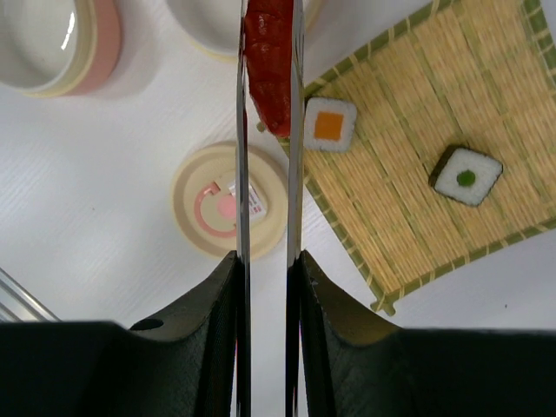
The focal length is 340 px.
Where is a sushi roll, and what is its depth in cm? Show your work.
Location: (466, 174)
Edges: (439, 162), (491, 188)
Apparent size = sqrt((491 - 439)^2 + (188 - 162)^2) = 58 px
Physical size ≈ 4.5 cm
Depth = focal length * physical size / apparent size = 340 * 4.5 / 58 = 26.4 cm
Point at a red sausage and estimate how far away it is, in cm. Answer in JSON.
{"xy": [269, 17], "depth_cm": 14.4}
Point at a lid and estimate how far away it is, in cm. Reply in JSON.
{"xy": [203, 188], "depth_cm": 31.6}
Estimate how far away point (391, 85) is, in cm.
27.3
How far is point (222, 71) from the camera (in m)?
0.293
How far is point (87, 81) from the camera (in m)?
0.280
